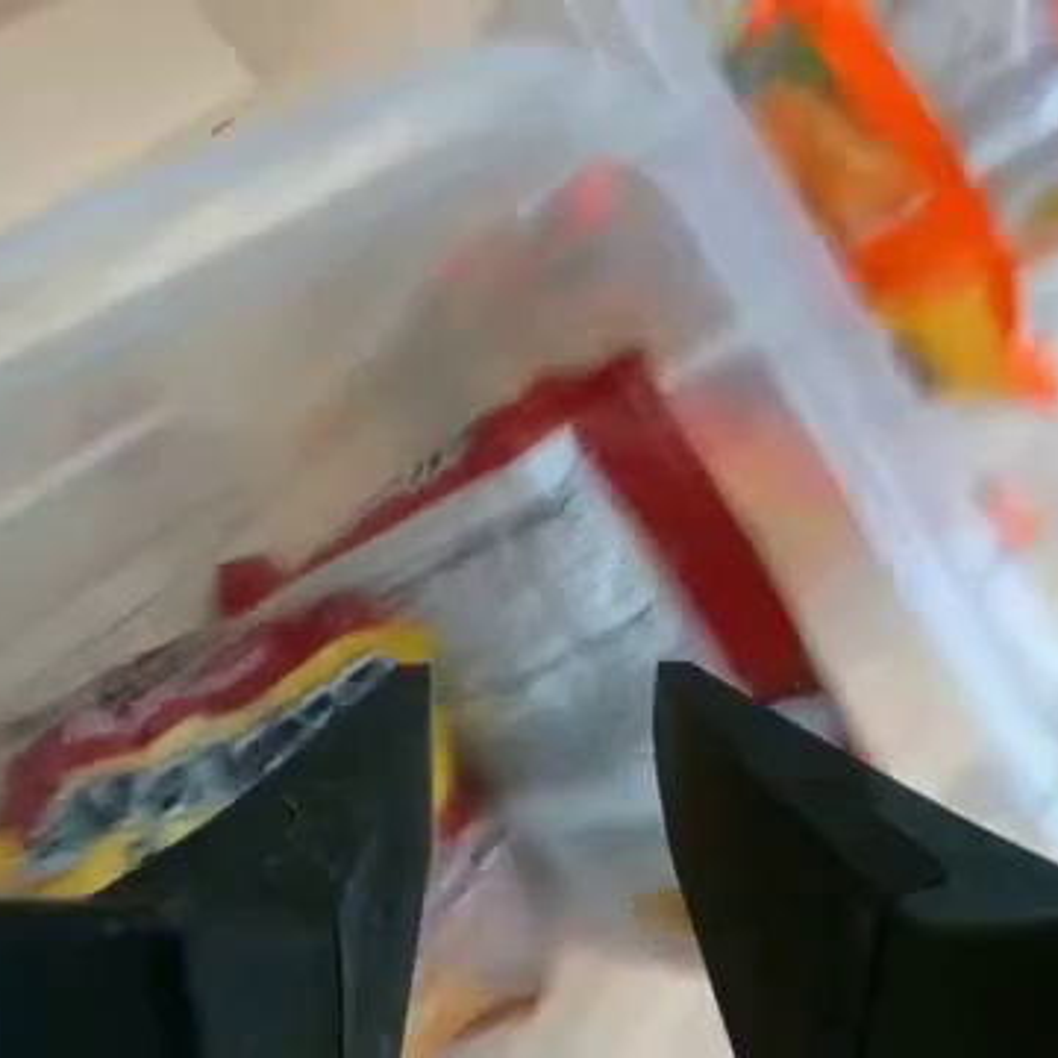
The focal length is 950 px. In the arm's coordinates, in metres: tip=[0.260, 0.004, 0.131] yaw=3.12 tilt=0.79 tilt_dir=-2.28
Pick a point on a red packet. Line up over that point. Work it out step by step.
Red packet: at (501, 589)
Where the gripper would land: (181, 725)
Error right in the picture ≈ 0.015 m
Error up in the picture ≈ 0.017 m
Picture right, in the arm's axes = (cos(yaw), sin(yaw)) = (cos(3.12), sin(3.12)) = (-1.000, 0.022)
Picture up, in the arm's axes = (-sin(yaw), cos(yaw)) = (-0.022, -1.000)
Move = error right · picture right + error up · picture up = 0.015 · (-1.000, 0.022) + 0.017 · (-0.022, -1.000) = (-0.015, -0.017) m
Goal = tip + move = (0.260, 0.004) + (-0.015, -0.017) = (0.245, -0.013) m
Distance to move = √((-0.015)² + (-0.017)²) = 0.023 m
Already lined up (within 0.02 m)? 0.023 ≥ 0.02, so no
